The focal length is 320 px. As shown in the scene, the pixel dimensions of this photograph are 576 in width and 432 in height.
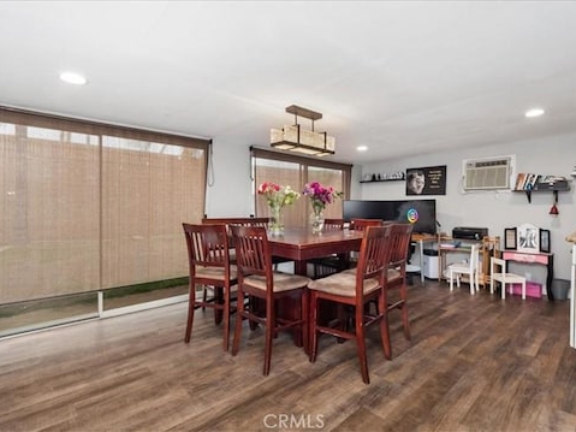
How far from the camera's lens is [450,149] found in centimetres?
500

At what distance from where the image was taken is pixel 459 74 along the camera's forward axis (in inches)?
85.9

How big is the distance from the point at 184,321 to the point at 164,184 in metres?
1.59

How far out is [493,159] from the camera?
4.63 meters

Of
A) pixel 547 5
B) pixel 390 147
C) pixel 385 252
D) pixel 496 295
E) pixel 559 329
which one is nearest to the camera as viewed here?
pixel 547 5

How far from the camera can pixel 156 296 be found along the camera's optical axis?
398 cm

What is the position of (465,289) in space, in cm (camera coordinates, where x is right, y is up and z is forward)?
(250, -103, 441)

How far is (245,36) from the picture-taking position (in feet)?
5.80

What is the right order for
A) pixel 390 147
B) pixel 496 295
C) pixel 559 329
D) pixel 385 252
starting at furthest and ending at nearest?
pixel 390 147 > pixel 496 295 > pixel 559 329 > pixel 385 252

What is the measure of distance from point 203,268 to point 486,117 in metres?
3.17

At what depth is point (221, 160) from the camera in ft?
14.5

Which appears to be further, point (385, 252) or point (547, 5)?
point (385, 252)

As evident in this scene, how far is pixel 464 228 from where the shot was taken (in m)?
4.85

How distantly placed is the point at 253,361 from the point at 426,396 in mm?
1196

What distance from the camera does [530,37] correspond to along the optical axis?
170cm

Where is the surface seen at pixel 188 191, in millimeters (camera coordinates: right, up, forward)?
(-1226, 297, 4057)

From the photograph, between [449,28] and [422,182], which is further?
[422,182]

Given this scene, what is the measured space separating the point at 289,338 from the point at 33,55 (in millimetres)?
2699

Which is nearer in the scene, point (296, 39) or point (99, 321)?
point (296, 39)

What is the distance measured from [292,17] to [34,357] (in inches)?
119

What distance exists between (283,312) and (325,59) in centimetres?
207

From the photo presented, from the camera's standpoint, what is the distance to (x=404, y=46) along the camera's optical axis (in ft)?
5.99

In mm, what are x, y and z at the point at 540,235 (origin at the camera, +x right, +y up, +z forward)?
(3354, -256, 4119)
